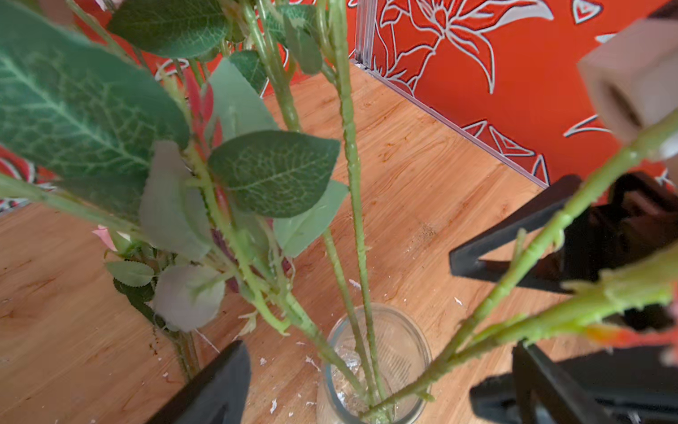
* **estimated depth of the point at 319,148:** 3.1 in.
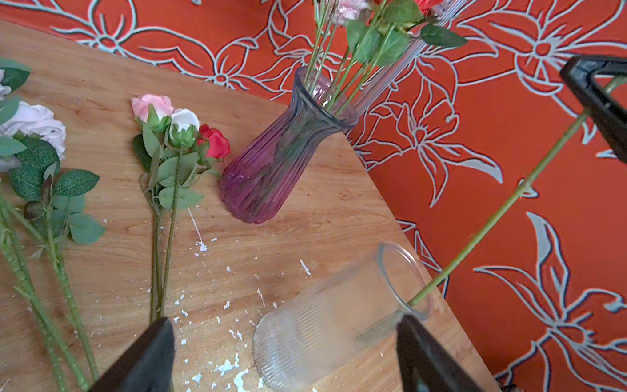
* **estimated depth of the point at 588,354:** 25.3 in.
